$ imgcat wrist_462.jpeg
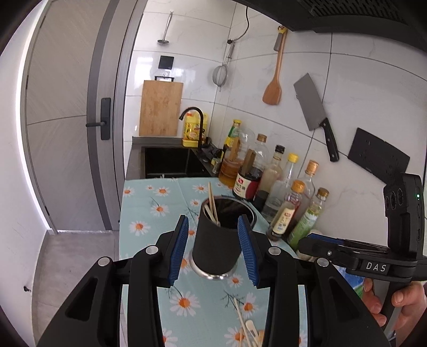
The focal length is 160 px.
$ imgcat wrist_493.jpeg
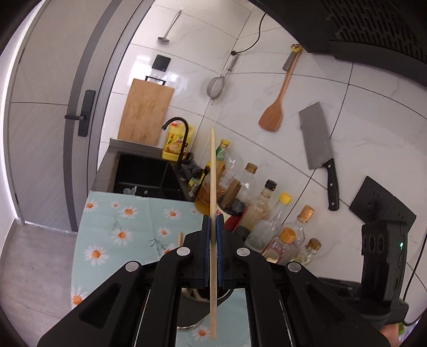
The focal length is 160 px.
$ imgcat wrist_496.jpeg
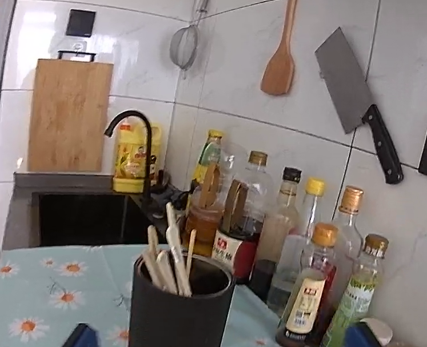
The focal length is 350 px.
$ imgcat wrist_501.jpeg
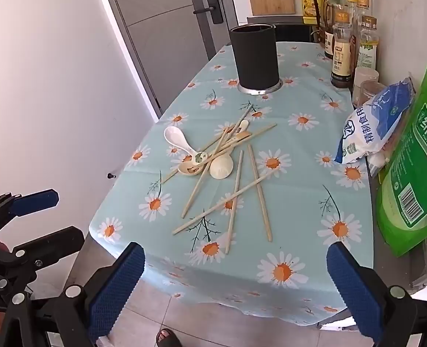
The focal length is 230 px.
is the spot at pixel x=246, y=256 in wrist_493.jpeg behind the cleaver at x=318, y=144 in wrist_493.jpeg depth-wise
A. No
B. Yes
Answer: A
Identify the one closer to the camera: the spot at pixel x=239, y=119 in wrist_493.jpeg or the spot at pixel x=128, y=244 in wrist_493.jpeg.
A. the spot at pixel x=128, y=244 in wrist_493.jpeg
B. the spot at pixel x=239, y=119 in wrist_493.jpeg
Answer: A
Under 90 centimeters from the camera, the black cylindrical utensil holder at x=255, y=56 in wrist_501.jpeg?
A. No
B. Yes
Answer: B
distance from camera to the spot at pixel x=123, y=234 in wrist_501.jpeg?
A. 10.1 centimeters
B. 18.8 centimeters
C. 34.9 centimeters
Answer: C
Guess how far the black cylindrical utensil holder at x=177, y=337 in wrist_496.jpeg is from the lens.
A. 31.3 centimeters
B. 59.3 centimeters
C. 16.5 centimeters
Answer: A
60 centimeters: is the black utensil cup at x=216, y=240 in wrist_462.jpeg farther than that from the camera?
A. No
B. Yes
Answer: A
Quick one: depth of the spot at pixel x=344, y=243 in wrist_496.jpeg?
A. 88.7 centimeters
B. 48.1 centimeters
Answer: B
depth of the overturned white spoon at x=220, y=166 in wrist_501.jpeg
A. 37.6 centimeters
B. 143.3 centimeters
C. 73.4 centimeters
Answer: A
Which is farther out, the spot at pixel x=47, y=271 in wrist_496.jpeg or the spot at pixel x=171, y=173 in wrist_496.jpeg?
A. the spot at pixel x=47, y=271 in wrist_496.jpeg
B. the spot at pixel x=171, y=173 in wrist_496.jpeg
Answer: B
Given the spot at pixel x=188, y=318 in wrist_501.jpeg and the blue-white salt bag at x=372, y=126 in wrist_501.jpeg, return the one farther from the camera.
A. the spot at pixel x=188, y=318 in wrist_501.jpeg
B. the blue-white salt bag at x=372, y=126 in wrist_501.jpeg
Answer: A
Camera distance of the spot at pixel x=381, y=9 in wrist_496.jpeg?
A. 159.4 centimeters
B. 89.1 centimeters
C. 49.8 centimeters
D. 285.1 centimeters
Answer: C
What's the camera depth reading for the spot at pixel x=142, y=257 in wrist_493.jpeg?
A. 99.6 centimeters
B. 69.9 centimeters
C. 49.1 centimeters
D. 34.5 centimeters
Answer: D
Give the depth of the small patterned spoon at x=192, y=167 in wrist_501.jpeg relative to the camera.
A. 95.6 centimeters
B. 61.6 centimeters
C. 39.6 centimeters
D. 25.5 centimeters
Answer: C
